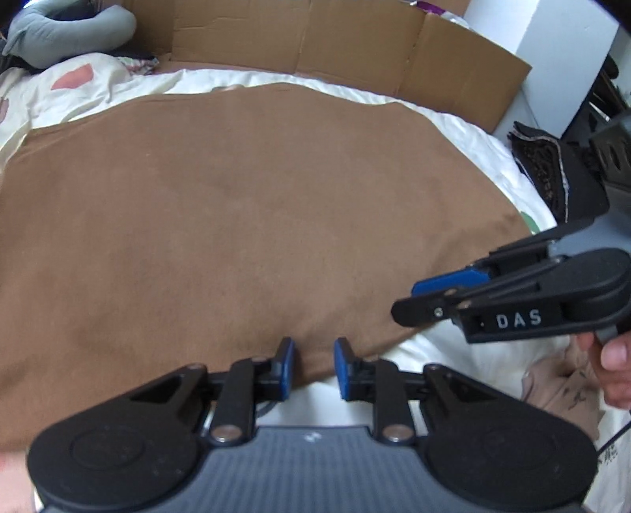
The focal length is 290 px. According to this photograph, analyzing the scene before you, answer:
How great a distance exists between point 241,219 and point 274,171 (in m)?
0.068

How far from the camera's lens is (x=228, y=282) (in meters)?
0.175

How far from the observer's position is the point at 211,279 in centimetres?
17.3

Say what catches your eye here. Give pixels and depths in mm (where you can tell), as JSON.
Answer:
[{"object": "dark patterned cloth", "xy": [544, 166], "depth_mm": 351}, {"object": "grey pillow", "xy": [66, 31]}, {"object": "cardboard wall", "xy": [355, 43], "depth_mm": 435}, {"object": "beige cloth", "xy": [564, 390]}, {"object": "brown garment", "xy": [236, 205], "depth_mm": 214}]

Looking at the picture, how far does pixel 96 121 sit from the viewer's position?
244 millimetres

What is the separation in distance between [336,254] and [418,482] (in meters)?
0.171

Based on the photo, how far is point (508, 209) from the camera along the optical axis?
0.989ft

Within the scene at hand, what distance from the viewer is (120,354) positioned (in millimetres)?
133

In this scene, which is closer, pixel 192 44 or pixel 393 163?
pixel 393 163

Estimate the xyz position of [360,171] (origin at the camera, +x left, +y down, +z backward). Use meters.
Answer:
(-0.052, -0.107, -0.275)

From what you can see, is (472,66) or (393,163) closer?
(393,163)

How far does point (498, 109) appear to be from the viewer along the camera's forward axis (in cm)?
46.0

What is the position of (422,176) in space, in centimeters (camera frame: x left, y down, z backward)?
(-13.0, -11.5, -29.9)

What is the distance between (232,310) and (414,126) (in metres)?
0.392

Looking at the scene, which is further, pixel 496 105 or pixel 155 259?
pixel 496 105

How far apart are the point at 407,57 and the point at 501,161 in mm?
278

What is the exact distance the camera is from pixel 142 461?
43mm

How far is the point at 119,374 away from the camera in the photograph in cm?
12.6
